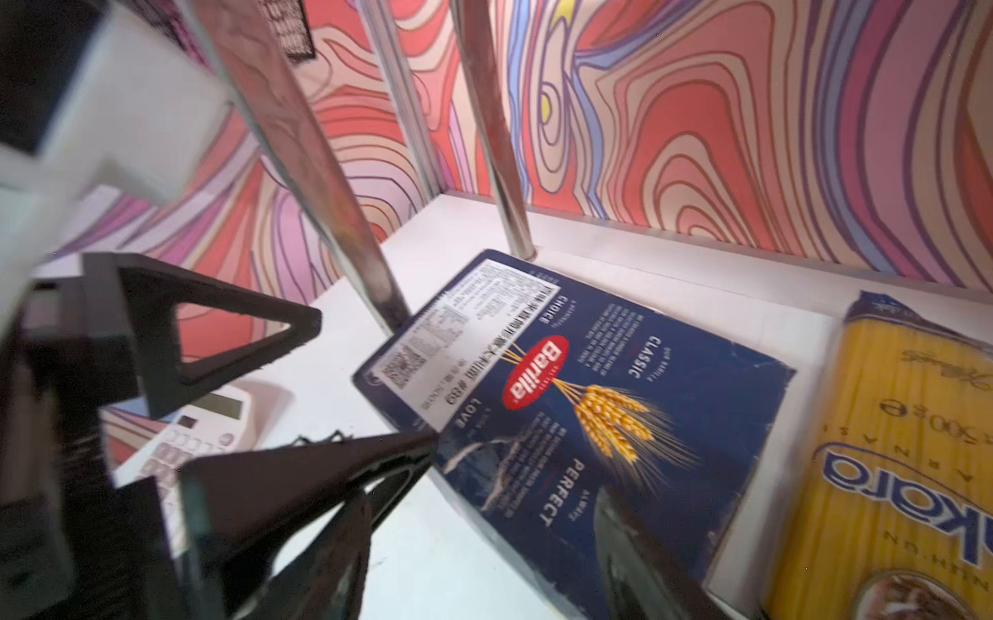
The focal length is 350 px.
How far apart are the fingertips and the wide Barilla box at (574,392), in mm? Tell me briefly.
About 114 mm.
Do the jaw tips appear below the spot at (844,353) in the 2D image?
Yes.
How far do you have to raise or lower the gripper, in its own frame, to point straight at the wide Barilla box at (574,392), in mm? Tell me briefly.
Shift 39 mm down.
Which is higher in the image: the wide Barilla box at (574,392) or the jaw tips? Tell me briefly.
The wide Barilla box at (574,392) is higher in the image.
